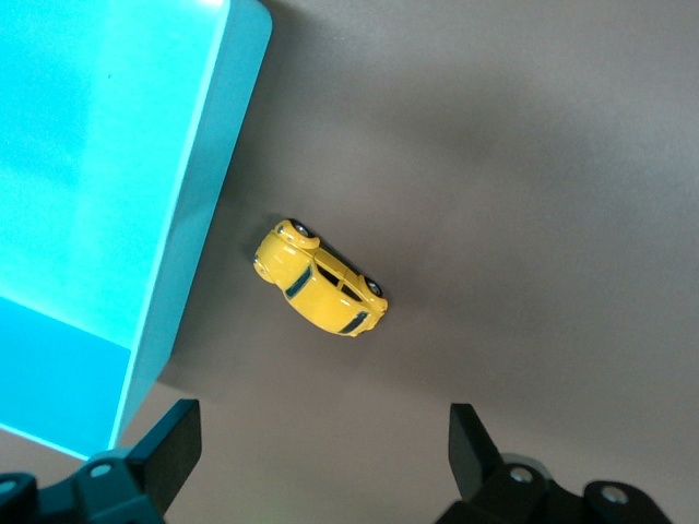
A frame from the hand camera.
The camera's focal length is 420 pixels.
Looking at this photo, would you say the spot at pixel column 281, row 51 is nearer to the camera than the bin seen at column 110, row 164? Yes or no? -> yes
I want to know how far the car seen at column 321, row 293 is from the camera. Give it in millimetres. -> 295 millimetres
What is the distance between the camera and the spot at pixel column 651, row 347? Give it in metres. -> 0.33 metres
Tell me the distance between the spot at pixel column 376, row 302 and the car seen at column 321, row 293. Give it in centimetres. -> 4 centimetres
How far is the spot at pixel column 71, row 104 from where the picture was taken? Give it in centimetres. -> 29 centimetres
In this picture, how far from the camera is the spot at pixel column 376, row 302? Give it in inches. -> 12 inches
